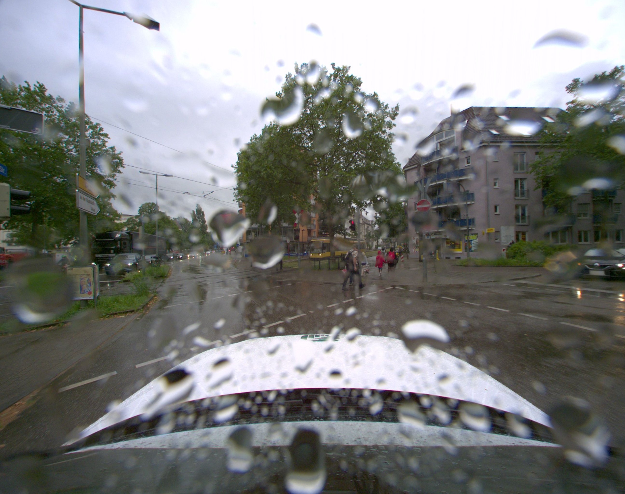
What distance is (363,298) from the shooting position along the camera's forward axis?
13.0 meters

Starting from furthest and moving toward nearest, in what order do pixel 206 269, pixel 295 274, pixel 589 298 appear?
pixel 206 269
pixel 295 274
pixel 589 298

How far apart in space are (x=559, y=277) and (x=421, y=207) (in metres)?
7.14

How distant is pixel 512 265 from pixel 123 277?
2580 cm

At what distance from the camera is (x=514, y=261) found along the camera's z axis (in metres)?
17.0

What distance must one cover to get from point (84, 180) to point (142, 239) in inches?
421

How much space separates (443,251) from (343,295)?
22.5 m

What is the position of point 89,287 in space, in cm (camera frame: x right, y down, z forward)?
(-607, 110, 623)

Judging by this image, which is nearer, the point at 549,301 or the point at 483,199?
the point at 549,301

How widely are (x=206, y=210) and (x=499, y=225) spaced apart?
35.4 m

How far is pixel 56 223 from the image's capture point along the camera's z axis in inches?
952

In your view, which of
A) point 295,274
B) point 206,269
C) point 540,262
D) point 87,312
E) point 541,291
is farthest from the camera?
point 206,269

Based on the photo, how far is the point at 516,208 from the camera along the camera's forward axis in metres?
27.4

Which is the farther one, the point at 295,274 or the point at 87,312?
the point at 295,274

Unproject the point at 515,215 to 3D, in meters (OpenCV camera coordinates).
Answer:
(20.79, -3.09, 24.44)

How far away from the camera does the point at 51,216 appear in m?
21.3

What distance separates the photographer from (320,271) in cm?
1678

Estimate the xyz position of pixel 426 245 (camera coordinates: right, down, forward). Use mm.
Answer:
(13880, -21, 29656)

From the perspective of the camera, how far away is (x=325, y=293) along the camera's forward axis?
8214mm

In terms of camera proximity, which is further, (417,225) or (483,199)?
(483,199)

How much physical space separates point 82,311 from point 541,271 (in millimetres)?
19599

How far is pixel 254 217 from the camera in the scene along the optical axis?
36064 millimetres

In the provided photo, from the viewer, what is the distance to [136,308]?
6.59 m
